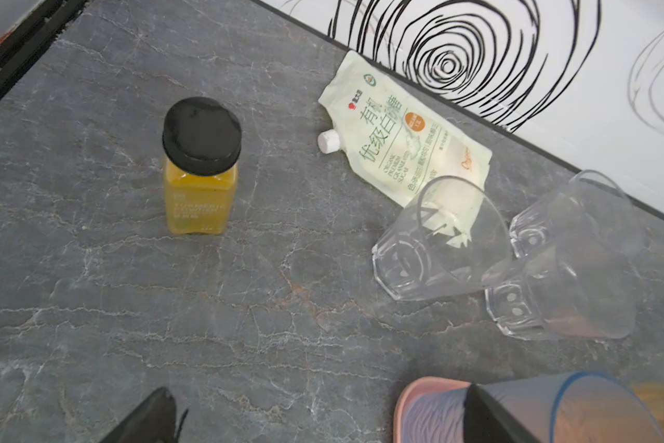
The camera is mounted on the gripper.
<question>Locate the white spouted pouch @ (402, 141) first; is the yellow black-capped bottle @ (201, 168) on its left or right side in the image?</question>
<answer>Left</answer>
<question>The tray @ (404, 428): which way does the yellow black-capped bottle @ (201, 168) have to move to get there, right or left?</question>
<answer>Right</answer>
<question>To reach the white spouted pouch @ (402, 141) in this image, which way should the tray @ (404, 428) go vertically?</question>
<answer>Up</answer>
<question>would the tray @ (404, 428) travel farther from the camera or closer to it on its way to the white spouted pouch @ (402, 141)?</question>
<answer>Farther</answer>
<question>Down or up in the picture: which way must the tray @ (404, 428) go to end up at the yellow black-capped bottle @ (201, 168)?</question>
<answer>Up</answer>
